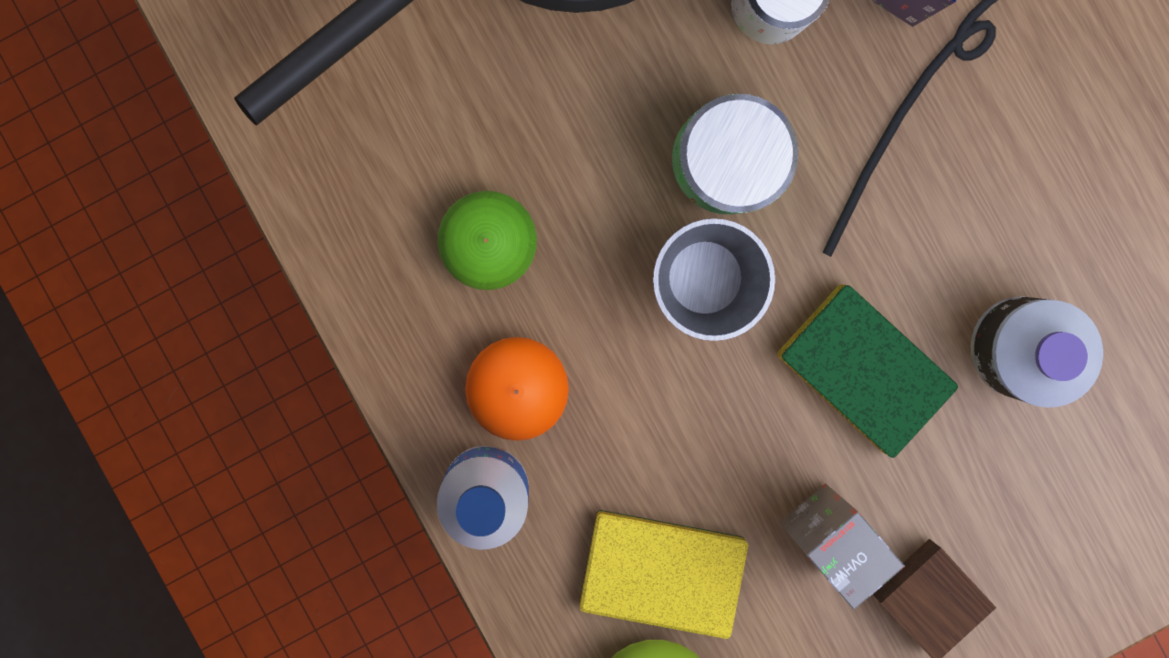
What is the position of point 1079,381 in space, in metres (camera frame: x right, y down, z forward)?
(0.308, 0.033, 1.643)

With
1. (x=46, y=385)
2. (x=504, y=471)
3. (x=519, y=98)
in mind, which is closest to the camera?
(x=504, y=471)

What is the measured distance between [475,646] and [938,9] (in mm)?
1051

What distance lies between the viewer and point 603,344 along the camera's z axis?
5.747ft

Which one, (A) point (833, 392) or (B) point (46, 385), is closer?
(A) point (833, 392)

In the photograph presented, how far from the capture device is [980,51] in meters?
1.742

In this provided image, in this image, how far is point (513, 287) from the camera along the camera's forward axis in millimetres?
1749

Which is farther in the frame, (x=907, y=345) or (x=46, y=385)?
(x=46, y=385)

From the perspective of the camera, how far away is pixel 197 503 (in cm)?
248.5

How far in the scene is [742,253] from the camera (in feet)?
5.624

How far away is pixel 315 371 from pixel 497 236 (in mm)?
824

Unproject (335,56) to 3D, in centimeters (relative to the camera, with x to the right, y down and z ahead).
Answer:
(-15.2, -16.7, 161.3)

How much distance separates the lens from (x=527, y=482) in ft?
5.637

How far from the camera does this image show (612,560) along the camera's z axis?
1.728 metres

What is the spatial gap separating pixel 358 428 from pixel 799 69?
0.860 meters

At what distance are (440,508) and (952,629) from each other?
1.132 ft

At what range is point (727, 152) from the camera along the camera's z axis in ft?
5.376
